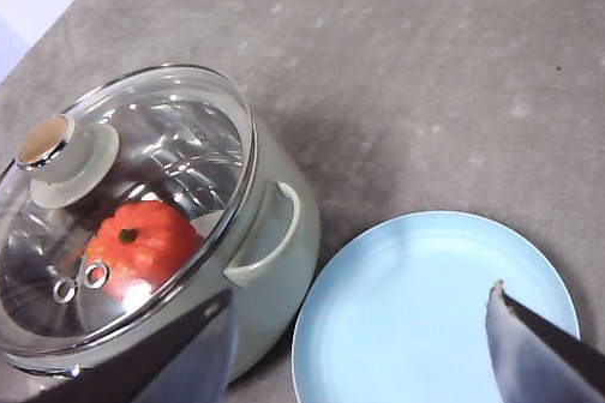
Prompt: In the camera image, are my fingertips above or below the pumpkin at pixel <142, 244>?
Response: below

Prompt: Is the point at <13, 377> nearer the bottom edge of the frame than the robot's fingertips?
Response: yes

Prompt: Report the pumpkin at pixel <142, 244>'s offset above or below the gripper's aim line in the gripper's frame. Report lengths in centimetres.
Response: down by 10.2 centimeters

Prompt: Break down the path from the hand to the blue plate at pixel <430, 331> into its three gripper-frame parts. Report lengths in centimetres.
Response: right by 5.0 centimeters, down by 16.2 centimeters, forward by 21.9 centimeters

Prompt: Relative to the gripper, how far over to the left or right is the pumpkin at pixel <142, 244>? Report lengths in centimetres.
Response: left by 16.0 centimeters

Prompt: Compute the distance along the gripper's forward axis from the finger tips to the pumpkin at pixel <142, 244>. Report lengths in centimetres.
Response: around 24.4 centimeters

